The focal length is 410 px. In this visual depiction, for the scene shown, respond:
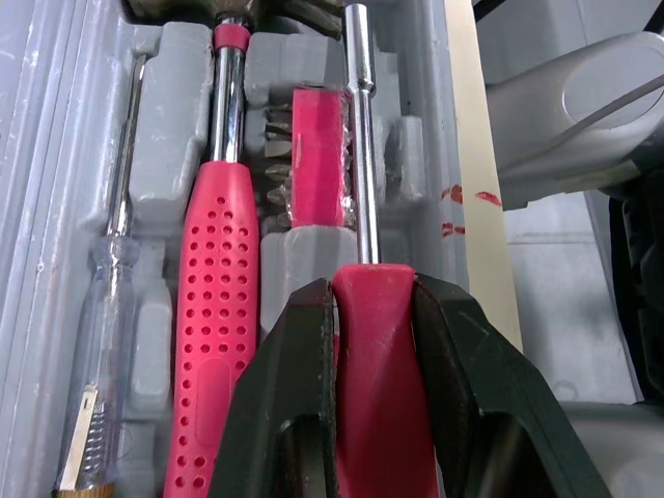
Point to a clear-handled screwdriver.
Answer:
[105, 342]

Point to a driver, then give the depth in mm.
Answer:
(359, 144), 111 mm

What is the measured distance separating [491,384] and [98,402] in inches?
3.84

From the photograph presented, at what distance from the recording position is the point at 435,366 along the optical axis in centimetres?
7.6

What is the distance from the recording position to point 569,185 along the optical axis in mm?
278

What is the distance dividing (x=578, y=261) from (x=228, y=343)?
96.4 centimetres

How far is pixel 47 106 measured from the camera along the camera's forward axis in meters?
0.12

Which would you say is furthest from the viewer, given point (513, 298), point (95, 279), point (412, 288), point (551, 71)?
point (551, 71)

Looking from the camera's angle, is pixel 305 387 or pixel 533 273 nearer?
pixel 305 387

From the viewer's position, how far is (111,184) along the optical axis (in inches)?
4.65

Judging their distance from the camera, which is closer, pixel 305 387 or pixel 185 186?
pixel 305 387

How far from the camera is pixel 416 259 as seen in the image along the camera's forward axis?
12.7cm

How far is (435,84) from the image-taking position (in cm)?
13.6

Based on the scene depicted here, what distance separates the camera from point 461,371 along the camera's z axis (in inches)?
2.53

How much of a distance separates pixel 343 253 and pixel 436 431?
0.184ft

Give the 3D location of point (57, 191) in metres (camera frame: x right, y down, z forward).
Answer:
(-0.076, -0.017, 0.111)

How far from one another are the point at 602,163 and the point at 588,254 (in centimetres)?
75.8

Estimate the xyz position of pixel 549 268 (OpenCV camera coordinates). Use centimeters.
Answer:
(46.8, 3.6, 87.8)

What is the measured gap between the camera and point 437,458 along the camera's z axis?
3.02 inches
